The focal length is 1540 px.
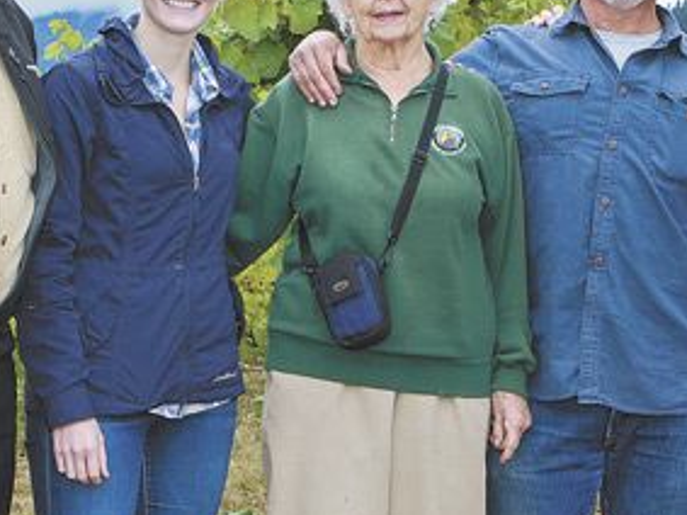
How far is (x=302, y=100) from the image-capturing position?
3.30 m

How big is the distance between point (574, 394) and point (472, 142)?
23.9 inches

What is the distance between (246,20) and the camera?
4.56m

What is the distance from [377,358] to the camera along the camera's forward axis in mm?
3169

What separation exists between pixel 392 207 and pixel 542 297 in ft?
1.49

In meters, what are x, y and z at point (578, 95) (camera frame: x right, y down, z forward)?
(0.52, -0.36, 3.40)

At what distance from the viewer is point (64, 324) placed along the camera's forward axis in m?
3.11

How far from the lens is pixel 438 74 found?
3.28 metres

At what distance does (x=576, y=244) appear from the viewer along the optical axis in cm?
337

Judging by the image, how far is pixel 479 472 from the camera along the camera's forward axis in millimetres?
3242

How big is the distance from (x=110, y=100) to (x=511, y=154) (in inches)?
33.2

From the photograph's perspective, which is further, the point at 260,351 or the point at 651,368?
the point at 260,351

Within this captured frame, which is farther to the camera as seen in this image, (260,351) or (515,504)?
(260,351)

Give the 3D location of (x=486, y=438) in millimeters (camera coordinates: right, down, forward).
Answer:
(305, 384, 3285)

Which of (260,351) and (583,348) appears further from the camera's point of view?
(260,351)

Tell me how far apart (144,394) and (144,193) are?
0.40m

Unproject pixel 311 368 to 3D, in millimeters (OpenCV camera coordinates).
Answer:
(-62, 225, 3196)

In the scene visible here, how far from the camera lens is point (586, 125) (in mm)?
3384

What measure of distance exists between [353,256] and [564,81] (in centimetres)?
69

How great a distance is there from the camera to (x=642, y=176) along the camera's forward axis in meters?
3.35

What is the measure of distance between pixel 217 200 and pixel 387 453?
63 centimetres
